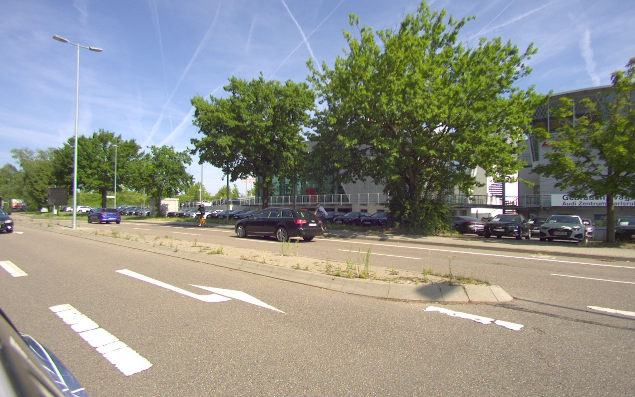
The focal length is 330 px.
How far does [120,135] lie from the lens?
56.9 meters

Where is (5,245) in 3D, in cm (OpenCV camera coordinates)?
(-1179, 180, 1265)

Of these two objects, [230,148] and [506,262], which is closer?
[506,262]

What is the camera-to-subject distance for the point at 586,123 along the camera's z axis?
15.8m

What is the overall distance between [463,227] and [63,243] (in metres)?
22.2

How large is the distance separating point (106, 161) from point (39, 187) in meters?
28.9

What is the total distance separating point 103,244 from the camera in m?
12.4

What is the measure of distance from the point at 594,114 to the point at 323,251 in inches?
510

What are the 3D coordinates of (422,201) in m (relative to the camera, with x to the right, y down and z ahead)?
(6.77, 0.28, 20.34)

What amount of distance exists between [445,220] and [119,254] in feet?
56.8

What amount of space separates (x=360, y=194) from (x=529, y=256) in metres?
32.0

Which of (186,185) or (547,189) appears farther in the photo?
(186,185)

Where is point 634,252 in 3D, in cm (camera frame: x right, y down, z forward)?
(1126, 186, 1155)

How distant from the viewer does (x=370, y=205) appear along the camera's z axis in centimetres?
4229

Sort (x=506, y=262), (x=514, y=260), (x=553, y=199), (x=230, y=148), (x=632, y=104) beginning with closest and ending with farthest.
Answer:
(x=506, y=262)
(x=514, y=260)
(x=632, y=104)
(x=230, y=148)
(x=553, y=199)

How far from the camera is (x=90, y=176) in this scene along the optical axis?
5256 centimetres

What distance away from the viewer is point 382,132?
20.8 m

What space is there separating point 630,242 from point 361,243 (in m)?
10.9

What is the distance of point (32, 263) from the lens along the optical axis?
8507 mm

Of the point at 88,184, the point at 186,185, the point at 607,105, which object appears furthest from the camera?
the point at 88,184

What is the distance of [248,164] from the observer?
90.5 feet

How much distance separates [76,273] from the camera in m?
7.12

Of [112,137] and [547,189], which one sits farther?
[112,137]
